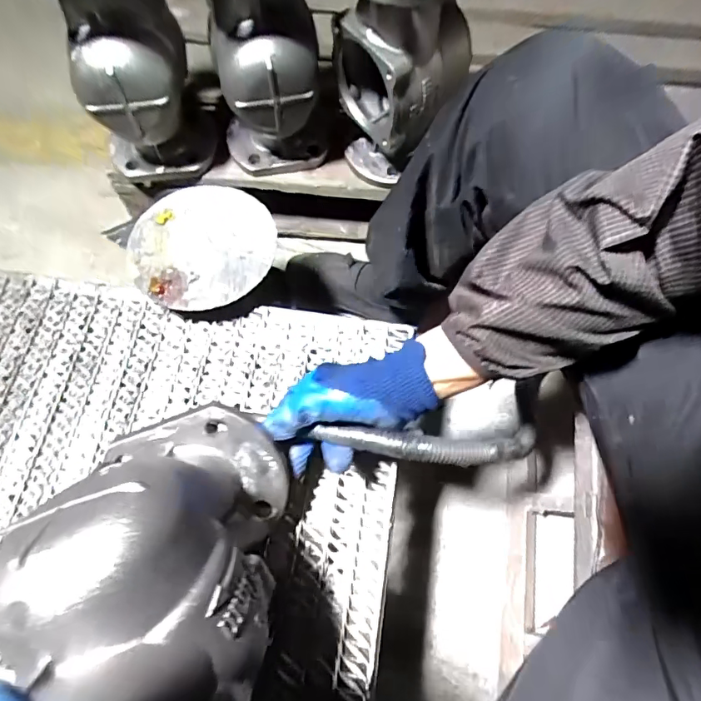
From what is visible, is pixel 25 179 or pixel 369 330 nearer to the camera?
pixel 369 330

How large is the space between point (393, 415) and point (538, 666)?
189mm

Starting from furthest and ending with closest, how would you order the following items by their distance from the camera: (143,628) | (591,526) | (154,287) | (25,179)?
(25,179)
(154,287)
(591,526)
(143,628)

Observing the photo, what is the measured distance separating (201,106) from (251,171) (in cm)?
17.1

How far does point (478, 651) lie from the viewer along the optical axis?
591 millimetres

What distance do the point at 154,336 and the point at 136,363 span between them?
1.40 inches

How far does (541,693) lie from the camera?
27.9 cm

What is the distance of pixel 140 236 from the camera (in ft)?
1.75

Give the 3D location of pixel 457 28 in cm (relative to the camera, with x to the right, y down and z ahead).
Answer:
(12.1, -36.3, 52.4)

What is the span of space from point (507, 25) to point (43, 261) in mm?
888

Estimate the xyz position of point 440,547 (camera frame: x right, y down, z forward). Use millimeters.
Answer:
(124, 270, 637)

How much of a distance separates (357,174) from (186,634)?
0.63 metres

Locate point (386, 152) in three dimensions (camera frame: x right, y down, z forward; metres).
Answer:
(0.052, -0.282, 0.662)

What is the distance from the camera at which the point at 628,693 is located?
272mm

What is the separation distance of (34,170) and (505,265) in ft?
2.99

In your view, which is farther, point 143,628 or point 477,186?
point 477,186

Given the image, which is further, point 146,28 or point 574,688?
point 146,28

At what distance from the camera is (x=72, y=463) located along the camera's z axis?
48.4cm

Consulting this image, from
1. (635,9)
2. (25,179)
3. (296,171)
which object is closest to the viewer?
(296,171)

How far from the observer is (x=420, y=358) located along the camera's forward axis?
14.24 inches

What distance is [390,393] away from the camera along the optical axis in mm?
370

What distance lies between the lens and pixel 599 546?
1.370ft

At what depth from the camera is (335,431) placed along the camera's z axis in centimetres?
40.5
